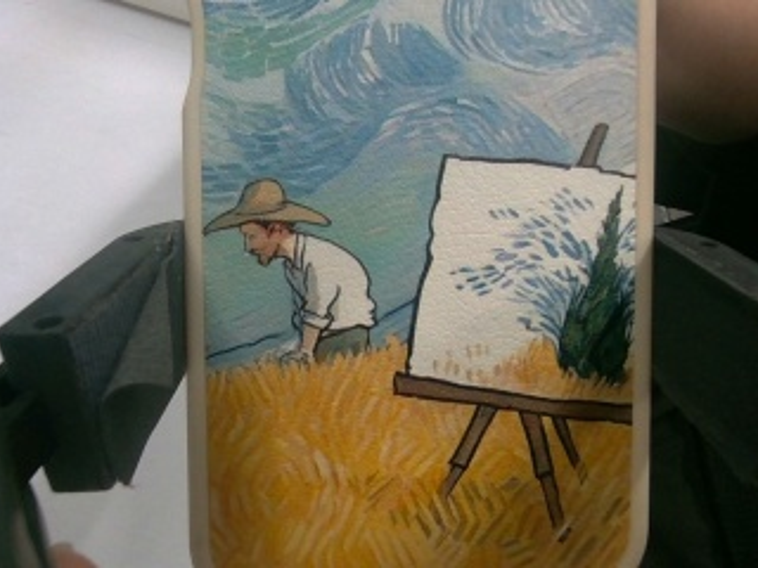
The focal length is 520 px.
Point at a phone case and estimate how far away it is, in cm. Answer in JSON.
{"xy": [418, 150], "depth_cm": 8.3}
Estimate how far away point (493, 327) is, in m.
0.080
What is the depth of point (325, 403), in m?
0.080
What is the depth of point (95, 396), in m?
0.063
